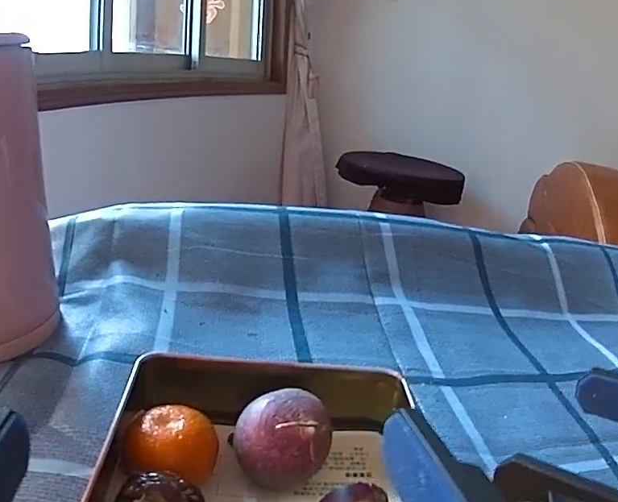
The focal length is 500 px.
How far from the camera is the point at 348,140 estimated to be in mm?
2684

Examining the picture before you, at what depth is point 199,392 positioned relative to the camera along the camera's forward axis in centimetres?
26.7

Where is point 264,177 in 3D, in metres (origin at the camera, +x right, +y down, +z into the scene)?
(-0.215, -0.365, 2.437)

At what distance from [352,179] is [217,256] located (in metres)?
1.826

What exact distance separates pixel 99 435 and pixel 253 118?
2.092 metres

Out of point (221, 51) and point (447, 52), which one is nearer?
point (221, 51)

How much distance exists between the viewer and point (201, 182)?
1909mm

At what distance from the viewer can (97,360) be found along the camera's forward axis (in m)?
0.309

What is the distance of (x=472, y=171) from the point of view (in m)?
2.519

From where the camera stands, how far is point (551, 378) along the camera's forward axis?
37.4 cm

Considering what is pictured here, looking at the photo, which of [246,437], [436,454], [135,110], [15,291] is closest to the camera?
[436,454]

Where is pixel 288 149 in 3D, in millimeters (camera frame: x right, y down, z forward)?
(-99, -529, 2543)

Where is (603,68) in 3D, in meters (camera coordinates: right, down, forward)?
(1.571, -0.933, 2.102)

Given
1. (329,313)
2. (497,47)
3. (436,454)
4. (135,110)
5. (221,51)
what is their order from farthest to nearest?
(497,47) > (221,51) > (135,110) > (329,313) > (436,454)

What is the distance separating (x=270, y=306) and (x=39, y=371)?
196 mm

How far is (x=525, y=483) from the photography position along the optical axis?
4.78 inches

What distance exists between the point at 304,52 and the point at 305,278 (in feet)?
7.254

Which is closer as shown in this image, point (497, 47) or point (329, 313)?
point (329, 313)

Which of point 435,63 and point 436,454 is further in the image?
point 435,63

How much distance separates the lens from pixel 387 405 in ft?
0.904

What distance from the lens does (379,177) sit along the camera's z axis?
2158mm

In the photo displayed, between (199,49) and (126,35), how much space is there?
1.273 ft

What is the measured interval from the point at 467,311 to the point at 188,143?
1524mm
